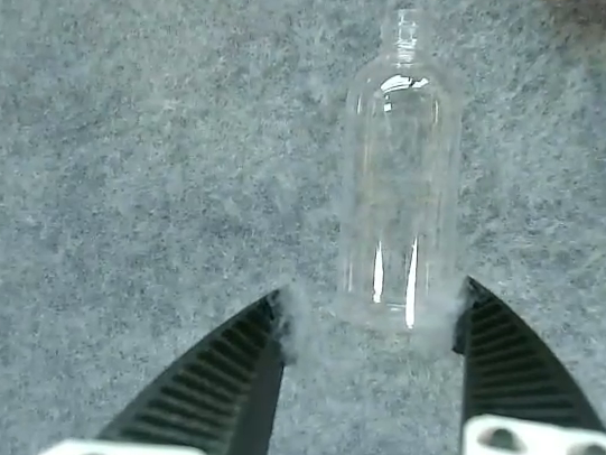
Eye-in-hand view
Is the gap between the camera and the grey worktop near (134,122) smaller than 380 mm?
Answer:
Yes.
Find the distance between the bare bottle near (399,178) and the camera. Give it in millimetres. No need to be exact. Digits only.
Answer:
200
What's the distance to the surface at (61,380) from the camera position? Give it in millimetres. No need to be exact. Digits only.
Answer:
243
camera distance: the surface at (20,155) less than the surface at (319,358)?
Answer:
No.
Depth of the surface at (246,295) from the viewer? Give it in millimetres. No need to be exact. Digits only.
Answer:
218
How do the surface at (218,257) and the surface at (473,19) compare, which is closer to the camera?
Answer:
surface at (473,19)
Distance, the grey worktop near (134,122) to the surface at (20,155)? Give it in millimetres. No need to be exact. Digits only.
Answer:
62
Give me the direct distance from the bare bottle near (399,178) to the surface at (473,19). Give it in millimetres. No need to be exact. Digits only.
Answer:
67
